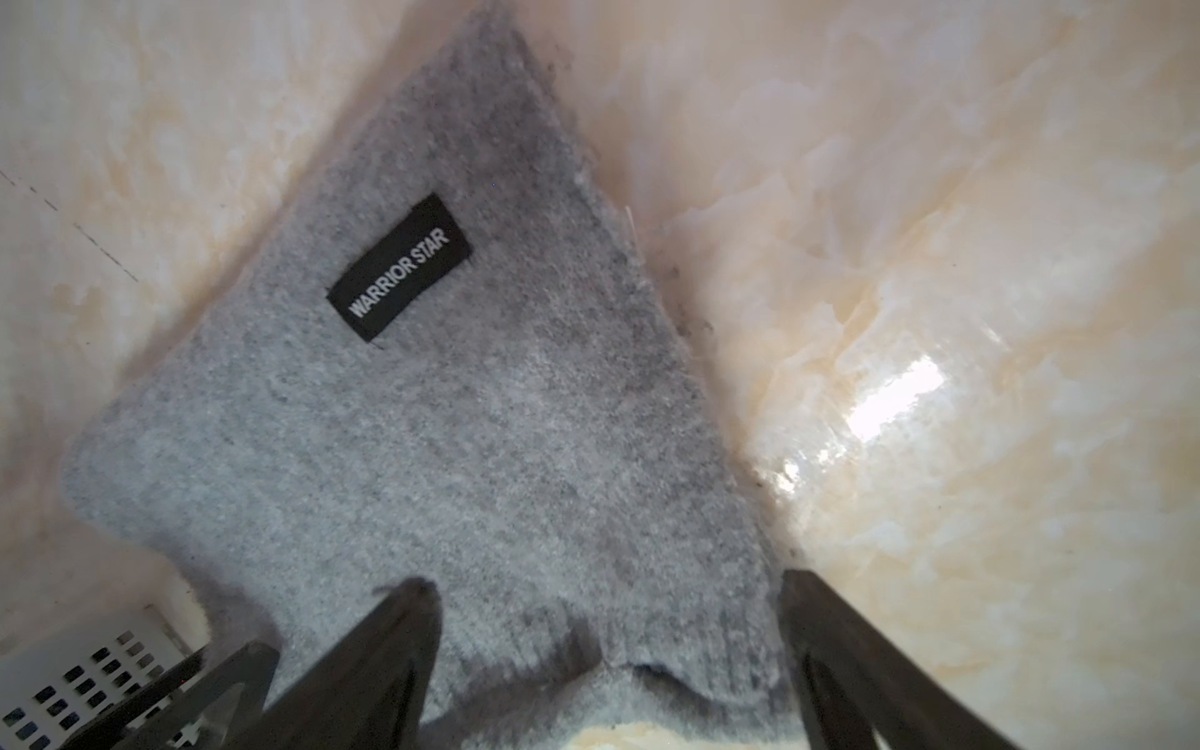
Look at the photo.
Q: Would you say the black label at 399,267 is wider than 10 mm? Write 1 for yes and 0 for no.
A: 1
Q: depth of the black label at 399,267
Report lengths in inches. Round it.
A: 6 in
